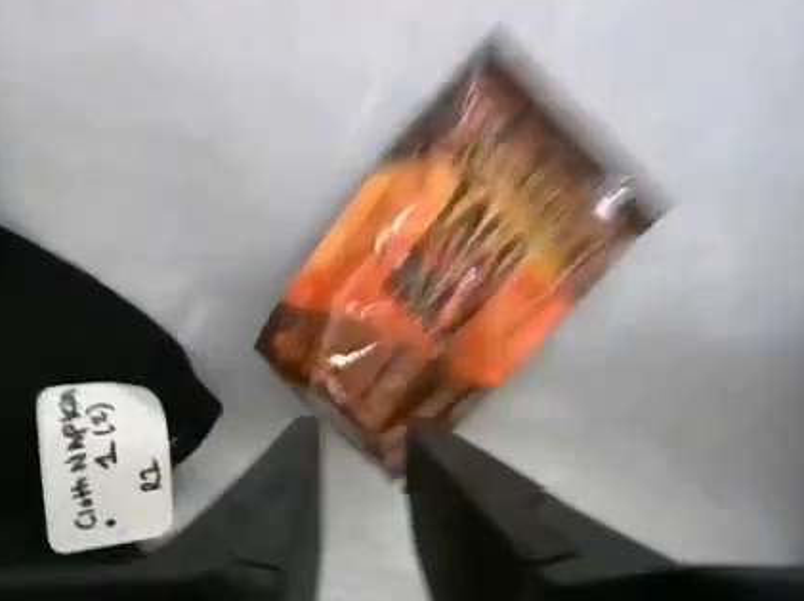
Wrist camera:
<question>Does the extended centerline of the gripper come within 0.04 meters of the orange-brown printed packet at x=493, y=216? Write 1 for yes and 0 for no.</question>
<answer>0</answer>
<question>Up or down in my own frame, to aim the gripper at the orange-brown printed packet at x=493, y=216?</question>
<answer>up</answer>
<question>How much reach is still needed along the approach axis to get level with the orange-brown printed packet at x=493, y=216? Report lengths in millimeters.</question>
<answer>105</answer>
